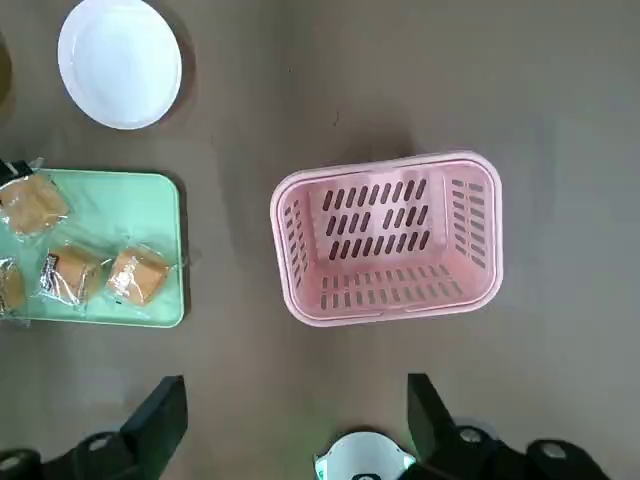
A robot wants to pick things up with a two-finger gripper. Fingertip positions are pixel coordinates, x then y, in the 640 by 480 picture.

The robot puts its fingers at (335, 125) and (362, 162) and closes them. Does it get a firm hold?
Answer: No

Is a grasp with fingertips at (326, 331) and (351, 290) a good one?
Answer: Yes

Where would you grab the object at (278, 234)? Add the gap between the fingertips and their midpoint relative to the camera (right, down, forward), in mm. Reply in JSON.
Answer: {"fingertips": [[385, 141], [391, 186]], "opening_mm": 56, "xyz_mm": [84, -96, 483]}

